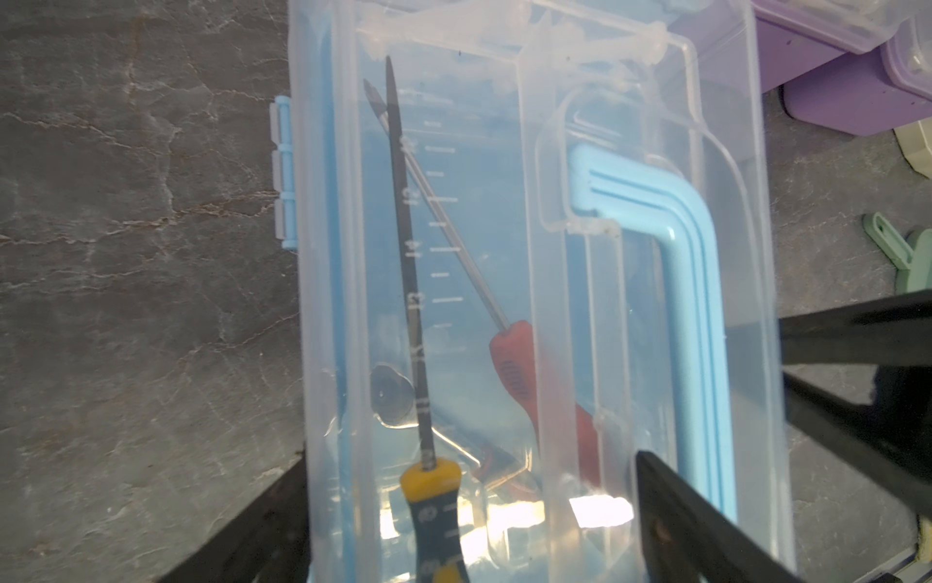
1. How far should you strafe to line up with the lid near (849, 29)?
right: 252mm
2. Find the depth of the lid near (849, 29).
214mm
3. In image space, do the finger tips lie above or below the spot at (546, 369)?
below
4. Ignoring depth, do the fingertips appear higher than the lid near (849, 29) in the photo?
no
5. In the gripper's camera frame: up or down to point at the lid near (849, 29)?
up
